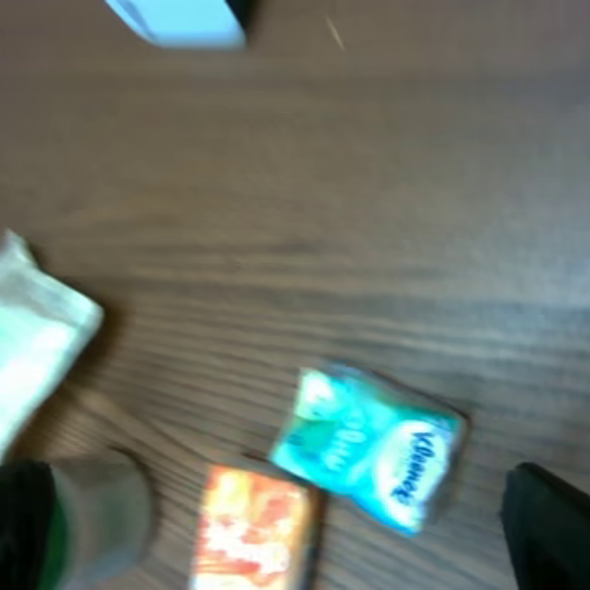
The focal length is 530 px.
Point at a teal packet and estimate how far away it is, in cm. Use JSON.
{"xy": [371, 440], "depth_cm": 21.6}
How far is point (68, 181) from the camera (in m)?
0.373
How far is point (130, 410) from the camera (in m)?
0.320
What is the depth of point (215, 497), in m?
0.255
